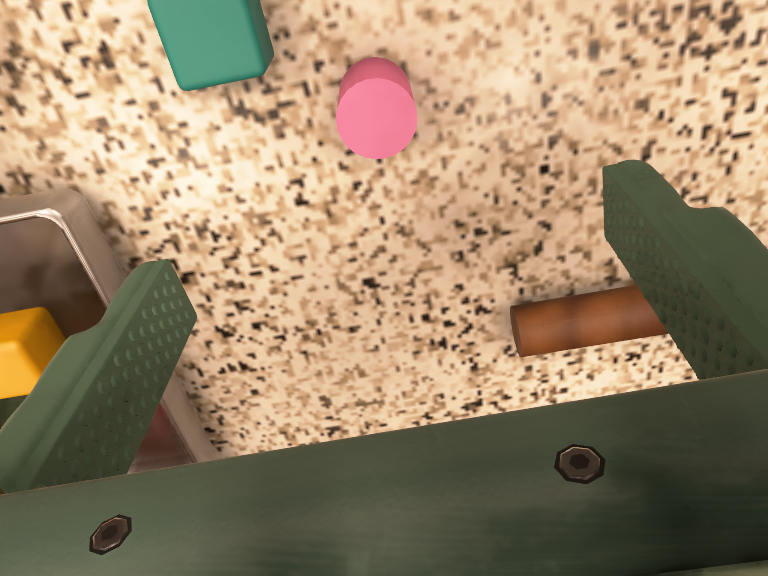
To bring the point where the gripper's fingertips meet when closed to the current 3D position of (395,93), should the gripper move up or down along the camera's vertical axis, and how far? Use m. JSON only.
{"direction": "up", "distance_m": 0.073}

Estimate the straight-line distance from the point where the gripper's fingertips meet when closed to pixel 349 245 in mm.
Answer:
188

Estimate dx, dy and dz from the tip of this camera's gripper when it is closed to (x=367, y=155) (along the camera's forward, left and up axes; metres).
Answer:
(0.115, 0.008, 0.050)

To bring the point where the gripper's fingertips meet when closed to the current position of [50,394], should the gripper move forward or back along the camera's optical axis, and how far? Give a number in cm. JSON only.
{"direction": "back", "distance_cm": 4.0}

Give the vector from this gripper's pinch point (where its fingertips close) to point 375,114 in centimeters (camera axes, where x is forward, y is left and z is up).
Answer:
(10.5, 0.4, 6.6)

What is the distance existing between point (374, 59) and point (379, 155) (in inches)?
1.93

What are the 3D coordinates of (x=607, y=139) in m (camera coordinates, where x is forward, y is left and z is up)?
(0.308, -0.118, 0.078)

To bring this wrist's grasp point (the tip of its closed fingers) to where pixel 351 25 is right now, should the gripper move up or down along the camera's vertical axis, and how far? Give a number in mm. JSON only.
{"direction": "up", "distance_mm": 112}

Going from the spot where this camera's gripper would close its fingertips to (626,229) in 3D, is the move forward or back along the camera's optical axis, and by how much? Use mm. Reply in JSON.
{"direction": "back", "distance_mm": 22}

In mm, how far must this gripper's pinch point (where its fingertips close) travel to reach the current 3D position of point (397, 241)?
187

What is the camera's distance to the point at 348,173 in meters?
0.32

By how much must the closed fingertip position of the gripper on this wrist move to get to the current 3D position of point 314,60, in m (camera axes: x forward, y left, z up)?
(0.130, 0.033, 0.099)

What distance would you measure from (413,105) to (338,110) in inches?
1.29

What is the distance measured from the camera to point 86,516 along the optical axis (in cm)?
6.7

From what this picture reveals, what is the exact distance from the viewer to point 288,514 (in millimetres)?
61

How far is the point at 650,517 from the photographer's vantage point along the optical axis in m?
0.05

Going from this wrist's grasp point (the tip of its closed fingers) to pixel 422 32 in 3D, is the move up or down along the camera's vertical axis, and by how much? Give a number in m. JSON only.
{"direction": "up", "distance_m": 0.110}

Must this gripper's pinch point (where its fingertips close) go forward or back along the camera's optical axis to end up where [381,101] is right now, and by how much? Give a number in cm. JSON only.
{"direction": "forward", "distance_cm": 10.2}

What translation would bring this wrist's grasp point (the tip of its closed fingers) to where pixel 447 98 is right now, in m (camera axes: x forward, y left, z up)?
(0.142, -0.032, 0.084)

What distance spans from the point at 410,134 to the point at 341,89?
0.127 ft
